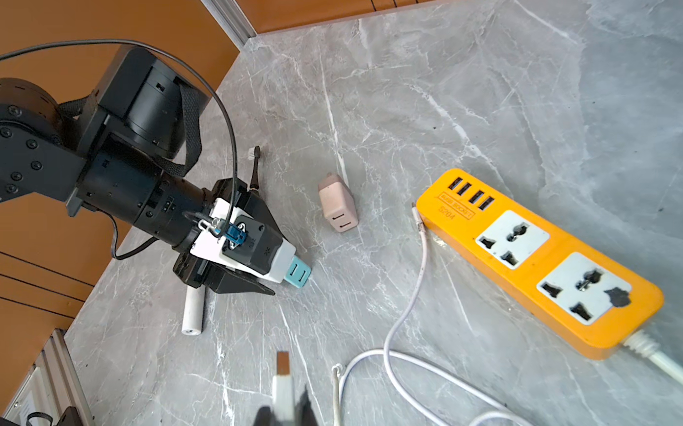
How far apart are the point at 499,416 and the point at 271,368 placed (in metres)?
0.205

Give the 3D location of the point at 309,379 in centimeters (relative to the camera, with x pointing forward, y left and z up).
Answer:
(31.0, 3.2, -15.2)

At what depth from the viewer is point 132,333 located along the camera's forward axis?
0.458 meters

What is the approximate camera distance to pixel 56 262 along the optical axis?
0.557 meters

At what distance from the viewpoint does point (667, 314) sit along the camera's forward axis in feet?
0.787

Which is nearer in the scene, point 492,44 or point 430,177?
point 430,177

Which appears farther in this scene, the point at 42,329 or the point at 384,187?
the point at 42,329

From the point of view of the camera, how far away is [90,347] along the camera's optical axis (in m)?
0.491

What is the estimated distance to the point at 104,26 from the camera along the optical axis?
21.71 inches

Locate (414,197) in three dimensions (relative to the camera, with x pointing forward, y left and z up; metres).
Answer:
(0.358, -0.071, 0.014)

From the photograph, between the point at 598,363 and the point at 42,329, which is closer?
the point at 598,363

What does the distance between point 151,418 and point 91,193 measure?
11.61 inches

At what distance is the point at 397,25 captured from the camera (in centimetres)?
50.4

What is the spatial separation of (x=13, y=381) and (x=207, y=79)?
709mm

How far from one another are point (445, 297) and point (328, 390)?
0.131 meters

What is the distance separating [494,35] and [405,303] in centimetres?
30.0

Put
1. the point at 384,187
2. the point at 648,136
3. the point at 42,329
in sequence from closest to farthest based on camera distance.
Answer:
the point at 648,136
the point at 384,187
the point at 42,329

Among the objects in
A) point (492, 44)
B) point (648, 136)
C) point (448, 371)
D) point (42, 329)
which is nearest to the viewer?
point (448, 371)

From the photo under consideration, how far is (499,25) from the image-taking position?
41.8 centimetres

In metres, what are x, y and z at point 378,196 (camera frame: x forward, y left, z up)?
(0.378, -0.037, 0.016)

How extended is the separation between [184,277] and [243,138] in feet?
1.071

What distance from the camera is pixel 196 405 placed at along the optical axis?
13.75 inches

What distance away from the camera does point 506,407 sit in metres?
0.243
